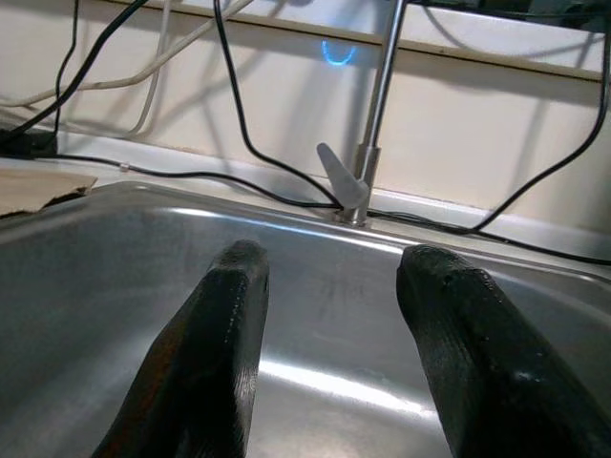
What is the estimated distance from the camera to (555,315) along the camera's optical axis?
0.340 metres

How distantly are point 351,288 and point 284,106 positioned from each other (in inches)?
9.45

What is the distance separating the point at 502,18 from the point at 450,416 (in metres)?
0.446

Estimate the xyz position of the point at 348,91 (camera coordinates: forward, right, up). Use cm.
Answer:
(46.1, 5.5, 15.9)

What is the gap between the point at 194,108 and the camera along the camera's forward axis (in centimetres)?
49.4

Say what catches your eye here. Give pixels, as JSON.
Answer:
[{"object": "faucet", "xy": [368, 114]}]

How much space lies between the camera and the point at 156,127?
507 mm

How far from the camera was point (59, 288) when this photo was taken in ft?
1.047

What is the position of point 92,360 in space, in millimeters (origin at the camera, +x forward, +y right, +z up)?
(355, -199, -130)

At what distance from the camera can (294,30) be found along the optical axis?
0.446 m

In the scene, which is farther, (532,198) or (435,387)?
(532,198)

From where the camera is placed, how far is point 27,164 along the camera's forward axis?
0.453 meters

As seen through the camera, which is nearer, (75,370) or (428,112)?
(75,370)

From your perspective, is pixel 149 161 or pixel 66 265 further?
pixel 149 161

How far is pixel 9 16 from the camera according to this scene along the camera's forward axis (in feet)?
1.572

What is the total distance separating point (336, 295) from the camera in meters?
0.409

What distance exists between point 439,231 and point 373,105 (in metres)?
0.178

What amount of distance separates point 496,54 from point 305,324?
0.357 metres
